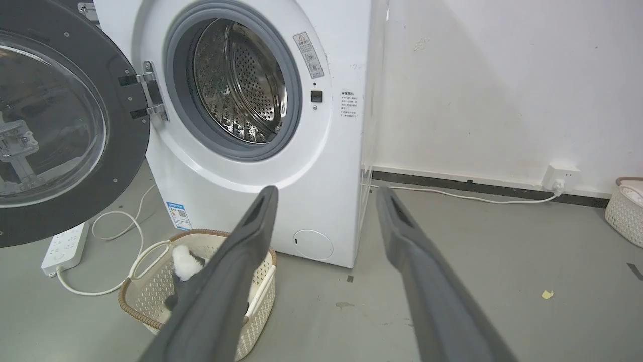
(1) In this picture, how far from the camera is the point at column 218, row 131? Give it in mm. A rough figure will do.
Solution: 663 mm
(2) Give me the range from the camera to the point at column 118, row 66. Give it in mm. A rough figure will do.
Solution: 508 mm
(3) Along the viewing direction, how far away is the point at column 215, row 185? Give it in mm. A rough figure will do.
Solution: 663 mm
(4) Is the point at column 523, row 115 farther from the camera than the point at column 334, row 270, or is it the other way around?
Solution: the point at column 523, row 115
(5) What depth does the camera see the point at column 474, row 182 at? Give it in mm. A rough figure will do.
Solution: 1001 mm
